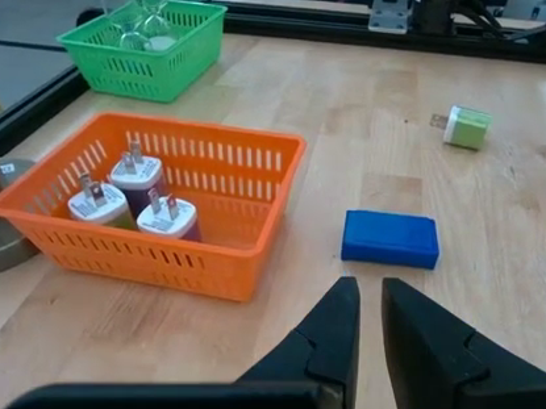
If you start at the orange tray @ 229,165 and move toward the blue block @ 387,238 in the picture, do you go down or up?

down

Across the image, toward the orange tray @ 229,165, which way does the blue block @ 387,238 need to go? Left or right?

left

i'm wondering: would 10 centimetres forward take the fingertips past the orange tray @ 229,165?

no

